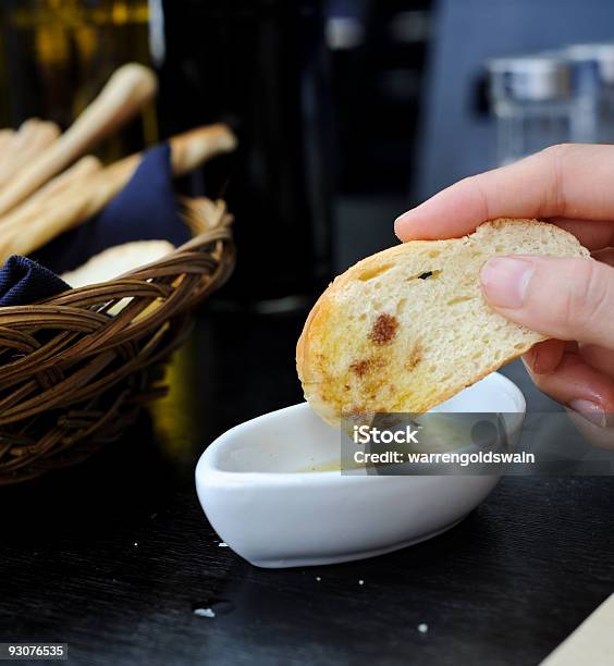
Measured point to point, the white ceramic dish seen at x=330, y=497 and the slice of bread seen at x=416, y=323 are 60 millimeters apart.
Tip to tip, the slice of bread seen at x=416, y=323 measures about 85 millimeters.
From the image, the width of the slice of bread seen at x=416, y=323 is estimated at 44 millimeters.
